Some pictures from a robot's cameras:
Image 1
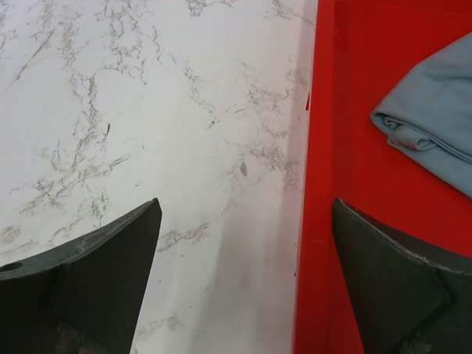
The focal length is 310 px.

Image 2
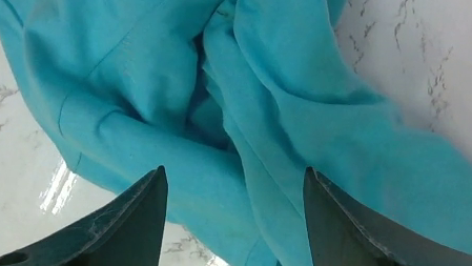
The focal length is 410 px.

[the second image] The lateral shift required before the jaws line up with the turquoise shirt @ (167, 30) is 0.031 m left.
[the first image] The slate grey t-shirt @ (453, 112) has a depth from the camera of 0.251 m.
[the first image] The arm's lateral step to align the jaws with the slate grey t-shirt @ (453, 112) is 0.173 m right.
